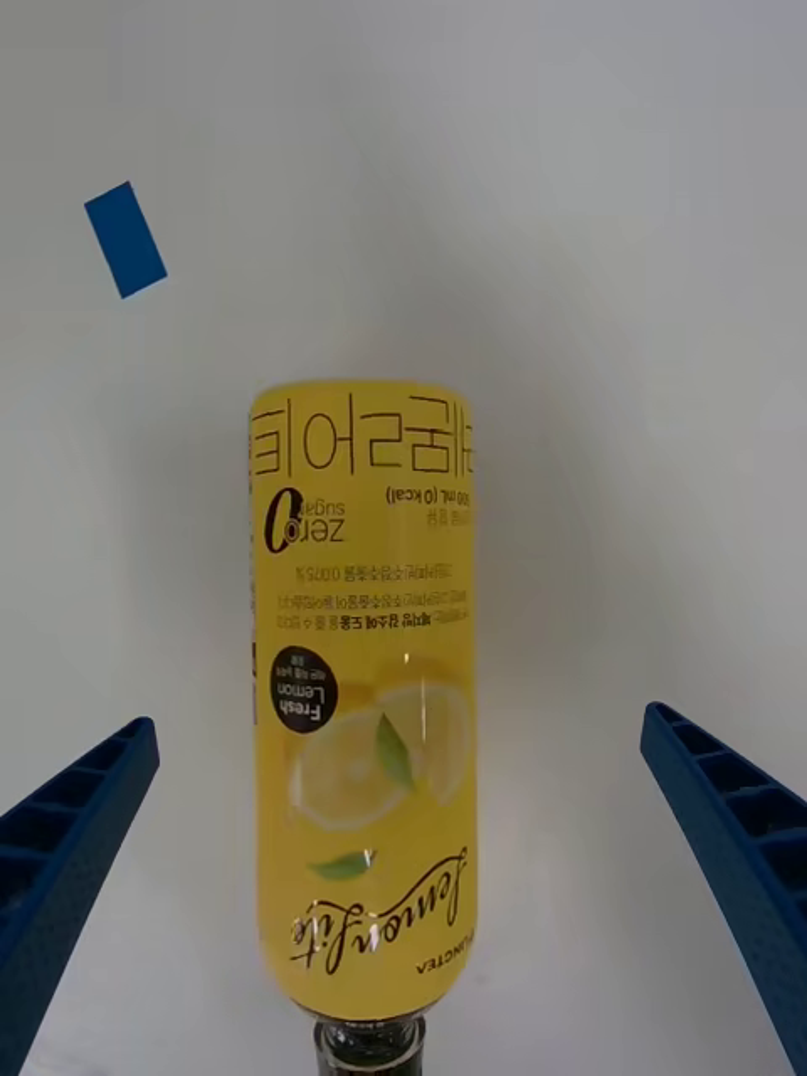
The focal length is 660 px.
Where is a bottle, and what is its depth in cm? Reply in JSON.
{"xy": [360, 706], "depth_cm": 16.1}
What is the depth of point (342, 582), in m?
0.161
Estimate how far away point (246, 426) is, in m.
0.228
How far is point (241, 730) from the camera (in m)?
0.229
